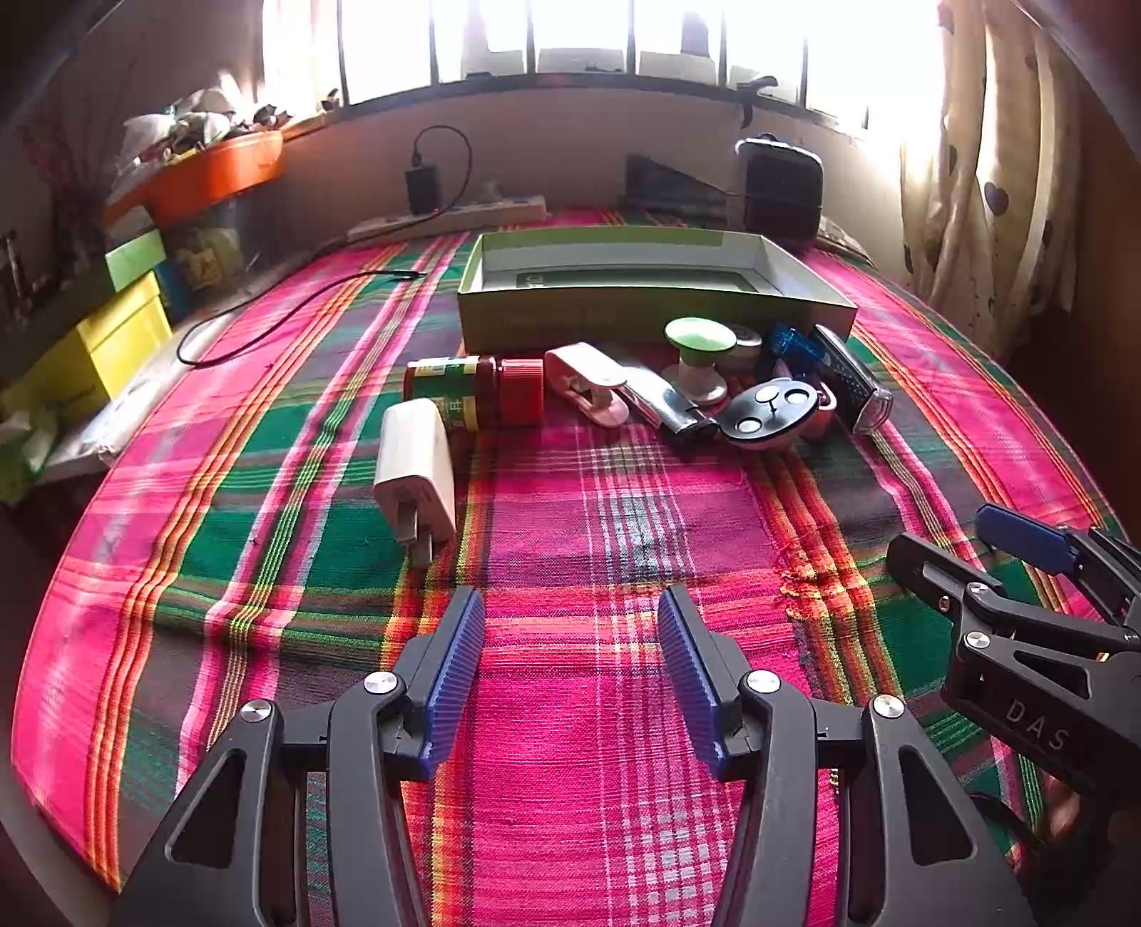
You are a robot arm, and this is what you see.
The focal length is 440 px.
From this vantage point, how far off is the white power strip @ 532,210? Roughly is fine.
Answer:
462 millimeters
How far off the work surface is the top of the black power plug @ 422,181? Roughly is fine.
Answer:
86 millimeters
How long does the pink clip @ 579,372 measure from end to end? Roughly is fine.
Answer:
44 millimeters
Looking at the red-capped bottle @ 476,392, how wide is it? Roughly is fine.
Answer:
30 millimeters
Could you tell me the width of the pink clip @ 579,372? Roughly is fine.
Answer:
25 millimeters
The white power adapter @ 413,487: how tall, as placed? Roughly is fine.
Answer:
33 millimeters
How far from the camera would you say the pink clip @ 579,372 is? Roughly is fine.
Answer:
178 millimeters
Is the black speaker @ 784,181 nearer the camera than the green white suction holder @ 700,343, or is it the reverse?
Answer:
the green white suction holder
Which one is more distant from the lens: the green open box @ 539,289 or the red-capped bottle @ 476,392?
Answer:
the green open box
